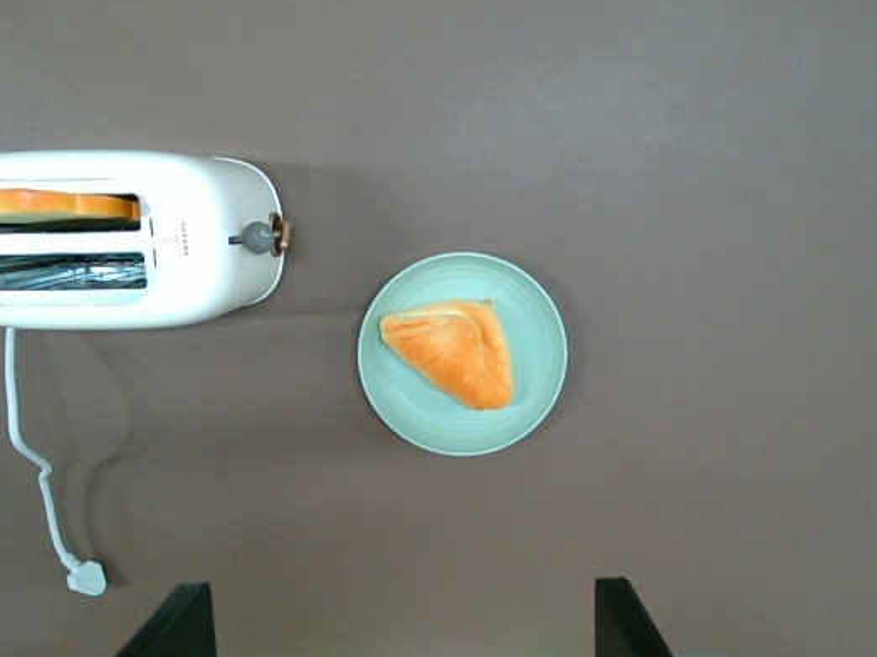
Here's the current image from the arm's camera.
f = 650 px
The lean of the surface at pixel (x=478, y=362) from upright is 63°.
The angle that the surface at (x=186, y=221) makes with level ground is 6°.
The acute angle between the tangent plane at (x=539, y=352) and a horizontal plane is 6°.
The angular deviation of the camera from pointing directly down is 10°.
